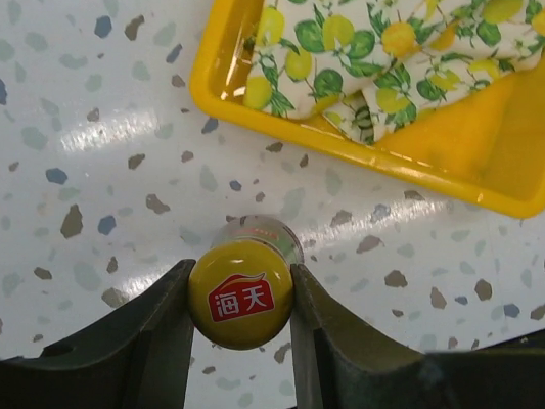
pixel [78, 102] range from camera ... 288 mm
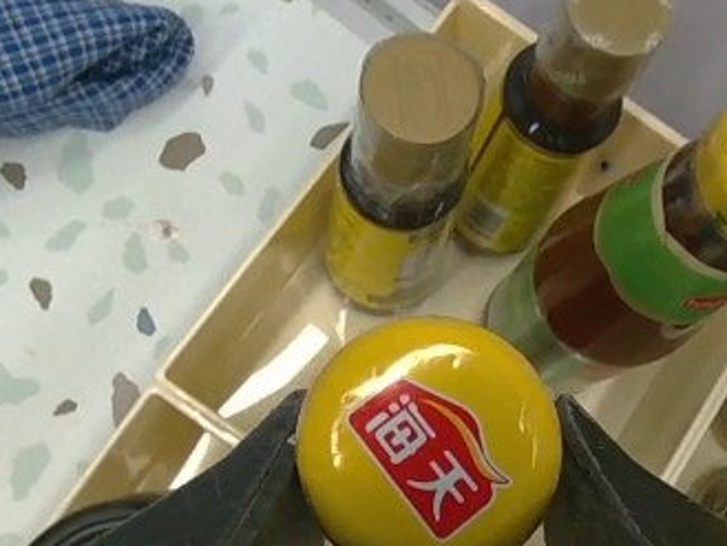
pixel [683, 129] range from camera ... 374 mm
